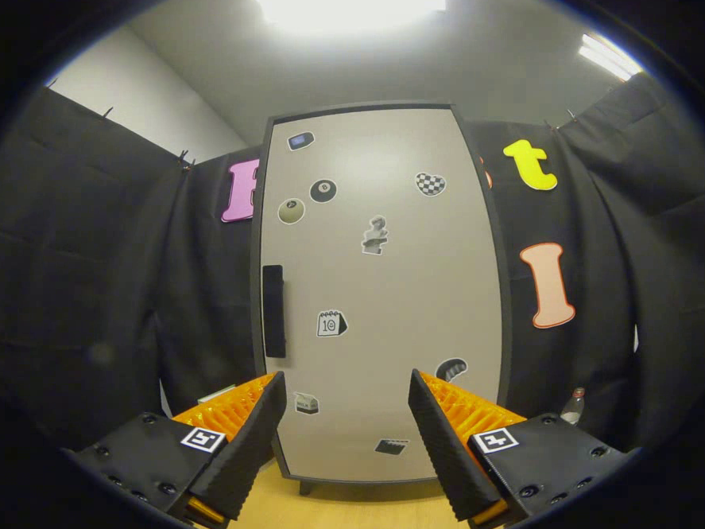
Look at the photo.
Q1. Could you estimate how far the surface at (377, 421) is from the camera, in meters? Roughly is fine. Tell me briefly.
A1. The z-distance from the camera to the surface at (377, 421) is 0.33 meters.

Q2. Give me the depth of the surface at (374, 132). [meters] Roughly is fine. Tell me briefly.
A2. In this image, the depth of the surface at (374, 132) is roughly 0.41 meters.

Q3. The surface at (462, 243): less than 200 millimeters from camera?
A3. No.

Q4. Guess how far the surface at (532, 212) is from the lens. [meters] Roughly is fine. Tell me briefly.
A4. In camera coordinates, the surface at (532, 212) has a depth of 0.74 meters.

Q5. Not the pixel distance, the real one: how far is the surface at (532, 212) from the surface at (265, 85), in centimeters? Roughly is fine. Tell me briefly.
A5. The straight-line distance between the surface at (532, 212) and the surface at (265, 85) is 226 centimeters.

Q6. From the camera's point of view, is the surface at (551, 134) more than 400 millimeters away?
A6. Yes.

